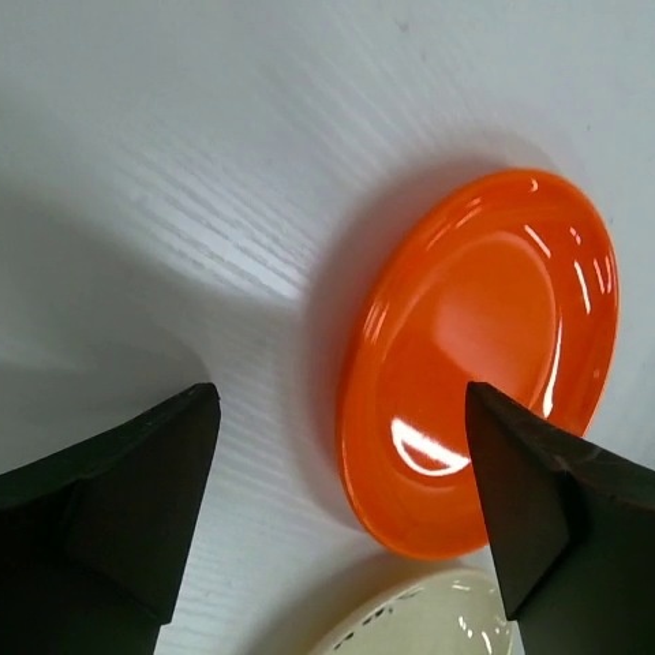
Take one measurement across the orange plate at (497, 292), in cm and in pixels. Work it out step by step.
Actual size: about 14.6 cm
Edges: (386, 545), (567, 182)
Size in the image = sqrt((567 - 386)^2 + (545 - 182)^2) = 406 px
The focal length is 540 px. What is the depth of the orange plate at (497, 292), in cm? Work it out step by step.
Distance from the camera = focal length * actual size / size in the image = 540 * 14.6 / 406 = 19.4 cm
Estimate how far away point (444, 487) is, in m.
0.216
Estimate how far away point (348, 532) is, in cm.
19.7
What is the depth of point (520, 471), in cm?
9.8
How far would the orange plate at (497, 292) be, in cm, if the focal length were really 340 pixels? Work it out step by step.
Distance from the camera = focal length * actual size / size in the image = 340 * 14.6 / 406 = 12.2 cm
